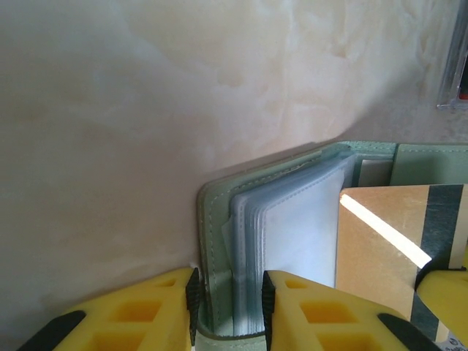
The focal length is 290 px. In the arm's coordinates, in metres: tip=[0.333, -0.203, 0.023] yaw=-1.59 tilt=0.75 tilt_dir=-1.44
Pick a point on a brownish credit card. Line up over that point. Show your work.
Brownish credit card: pixel (380, 249)
Where the gripper would land: (231, 282)
Error right in the image ≈ 0.073 m
Error up in the image ≈ -0.011 m, after correcting for the viewing angle (in raw pixels, the point is above the landing spot)
Image right, in the arm's axes = (cos(yaw), sin(yaw)) = (cos(-1.59), sin(-1.59)) = (-0.019, -1.000)
Image up, in the arm's axes = (-sin(yaw), cos(yaw)) = (1.000, -0.019)
Move = error right × image right + error up × image up = 0.073 × (-0.019, -1.000) + (-0.011) × (1.000, -0.019) = (-0.012, -0.073) m
Goal = tip + move = (0.333, -0.203) + (-0.012, -0.073) = (0.321, -0.276) m
Length of the move = √((-0.012)² + (-0.073)²) = 0.074 m
Lined up to begin with (within 0.02 m)? 0.074 ≥ 0.02, so no
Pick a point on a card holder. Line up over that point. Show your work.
Card holder: pixel (300, 212)
Where the gripper would land: (231, 282)
Error right in the image ≈ 0.031 m
Error up in the image ≈ 0.017 m
Image right, in the arm's axes = (cos(yaw), sin(yaw)) = (cos(-1.59), sin(-1.59)) = (-0.019, -1.000)
Image up, in the arm's axes = (-sin(yaw), cos(yaw)) = (1.000, -0.019)
Move = error right × image right + error up × image up = 0.031 × (-0.019, -1.000) + 0.017 × (1.000, -0.019) = (0.016, -0.031) m
Goal = tip + move = (0.333, -0.203) + (0.016, -0.031) = (0.349, -0.234) m
Length of the move = √(0.016² + (-0.031)²) = 0.035 m
Lined up to begin with (within 0.02 m)? 0.035 ≥ 0.02, so no
